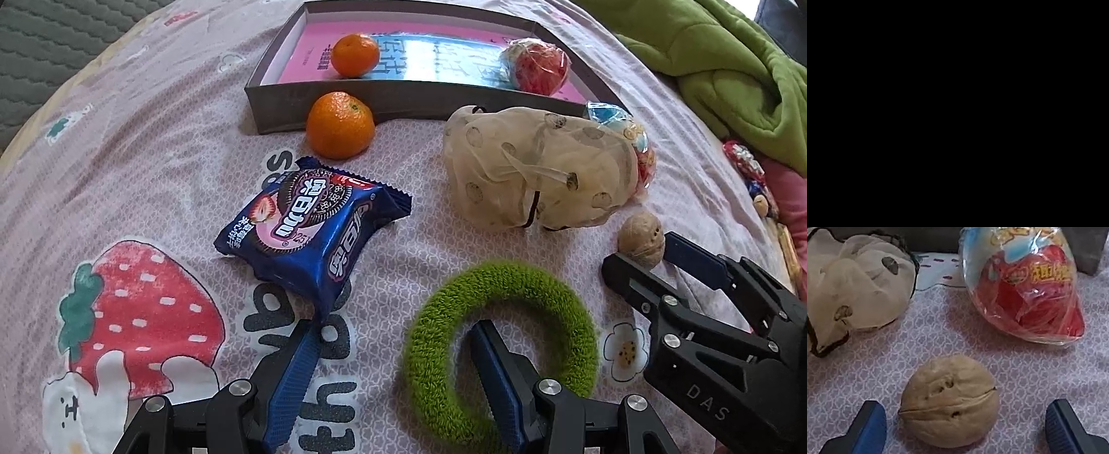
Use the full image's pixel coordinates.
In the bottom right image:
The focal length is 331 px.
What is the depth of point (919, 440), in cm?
11.5
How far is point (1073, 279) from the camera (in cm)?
13.4
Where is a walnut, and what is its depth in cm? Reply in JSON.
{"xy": [949, 400], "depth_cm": 10.2}
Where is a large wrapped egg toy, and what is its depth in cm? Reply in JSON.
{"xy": [1022, 281], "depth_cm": 12.6}
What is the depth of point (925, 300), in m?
0.16
